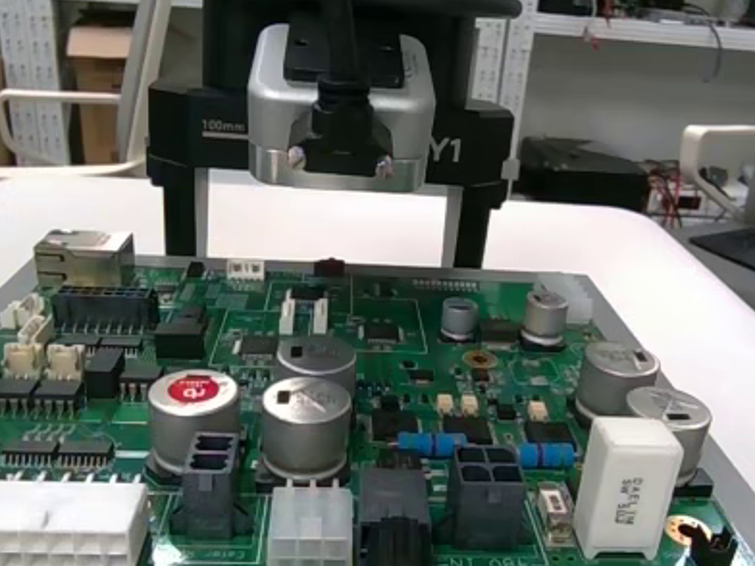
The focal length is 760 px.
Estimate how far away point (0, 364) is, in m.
0.185
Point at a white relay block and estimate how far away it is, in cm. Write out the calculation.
Pixel: (628, 480)
Opposite edges: (614, 551), (641, 421)
Apparent span = √((641 − 614)² + (551 − 421)²) = 133 px
Actual span ≈ 2.4 cm
Distance from the camera = focal length × actual span / apparent span = 760 × 2.4 / 133 = 13.7 cm
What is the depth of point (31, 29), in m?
2.263
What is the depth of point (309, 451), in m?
0.151
